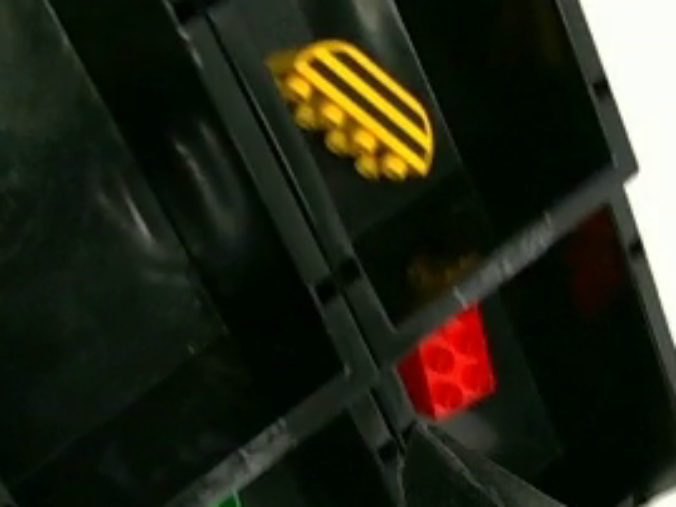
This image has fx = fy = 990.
<question>Which sits further from the lens, the spot at pixel (x=217, y=435) or the spot at pixel (x=405, y=18)?</question>
<answer>the spot at pixel (x=405, y=18)</answer>
<question>I need to know which is nearer the camera, the spot at pixel (x=114, y=475) or the spot at pixel (x=576, y=325).</question>
<answer>the spot at pixel (x=114, y=475)</answer>
<question>Assess if the spot at pixel (x=355, y=357) is at a larger distance from the camera than the spot at pixel (x=182, y=252). Return a boolean.</question>
<answer>false</answer>
